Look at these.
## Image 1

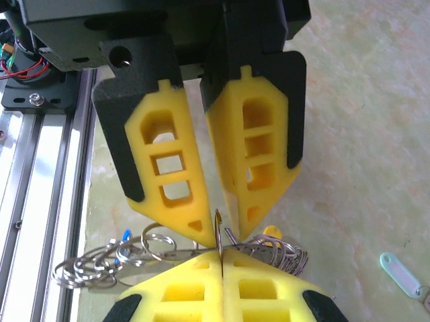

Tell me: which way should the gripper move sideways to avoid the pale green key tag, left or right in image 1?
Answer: Left.
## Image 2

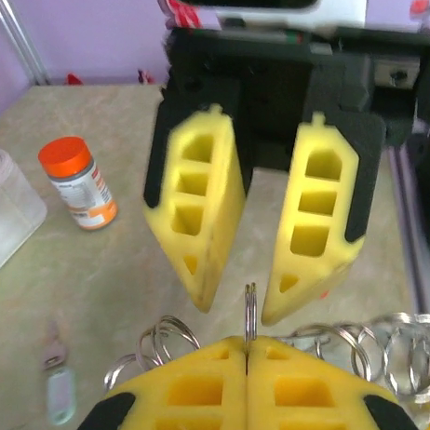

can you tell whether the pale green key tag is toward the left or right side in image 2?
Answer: Left.
